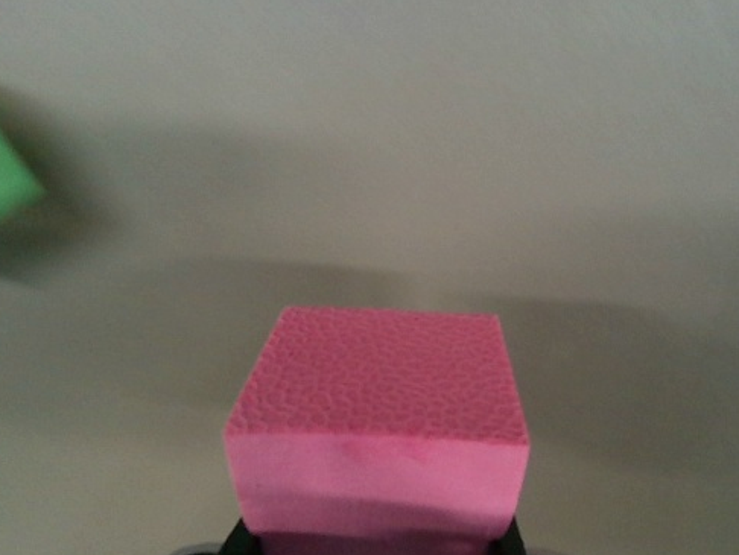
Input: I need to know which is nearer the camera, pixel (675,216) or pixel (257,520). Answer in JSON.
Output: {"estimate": "pixel (257,520)"}
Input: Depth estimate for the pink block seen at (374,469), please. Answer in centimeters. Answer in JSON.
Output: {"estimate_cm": 12.1}
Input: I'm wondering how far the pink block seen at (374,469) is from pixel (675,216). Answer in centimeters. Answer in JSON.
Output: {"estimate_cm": 17.9}
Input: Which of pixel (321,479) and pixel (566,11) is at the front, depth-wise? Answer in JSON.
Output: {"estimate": "pixel (321,479)"}
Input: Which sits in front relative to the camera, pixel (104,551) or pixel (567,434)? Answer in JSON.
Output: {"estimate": "pixel (567,434)"}
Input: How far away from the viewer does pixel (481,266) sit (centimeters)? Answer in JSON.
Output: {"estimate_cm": 25.0}
